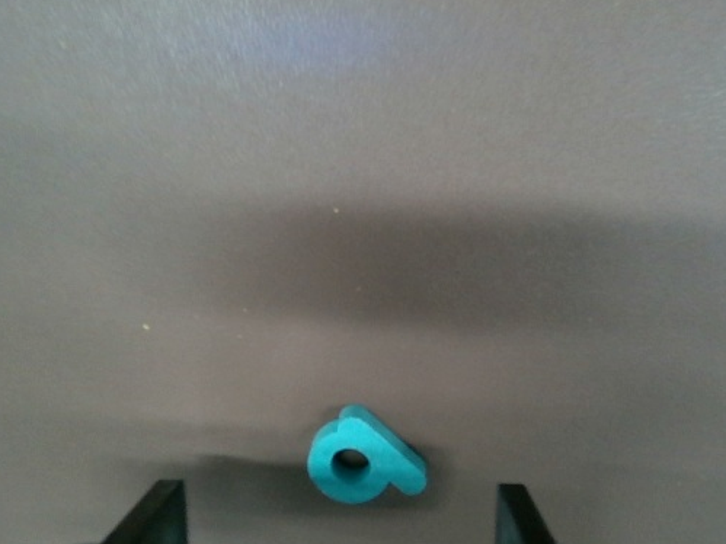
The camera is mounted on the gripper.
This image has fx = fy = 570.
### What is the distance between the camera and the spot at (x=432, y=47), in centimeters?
Approximately 13.9 cm

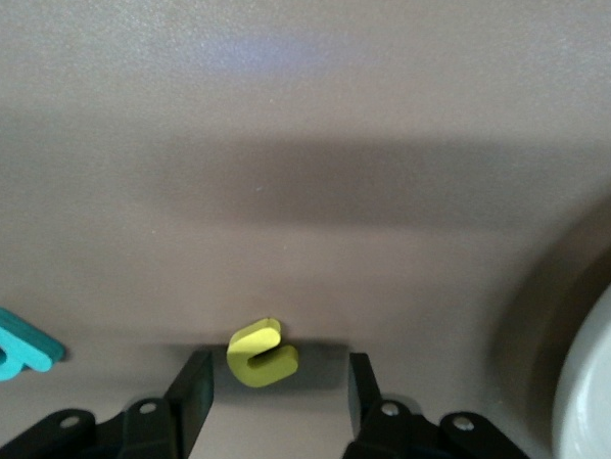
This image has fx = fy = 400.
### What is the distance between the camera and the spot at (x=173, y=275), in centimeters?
Approximately 14.7 cm

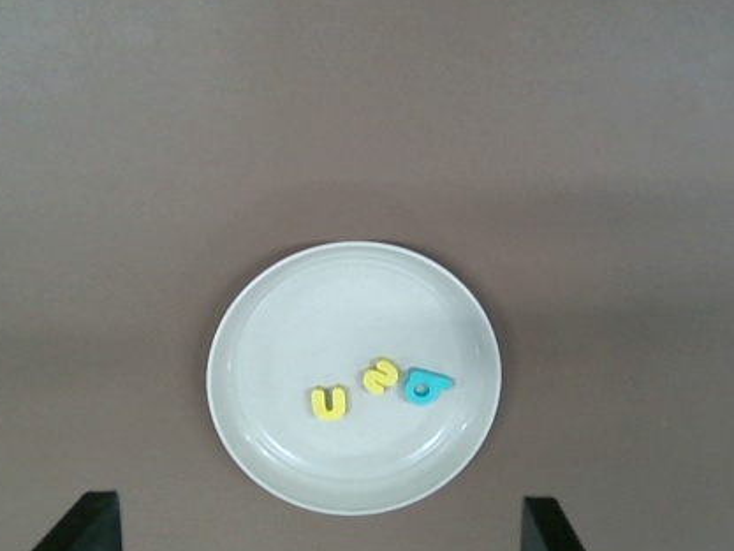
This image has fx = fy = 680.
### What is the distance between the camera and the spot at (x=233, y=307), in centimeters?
Approximately 44.2 cm

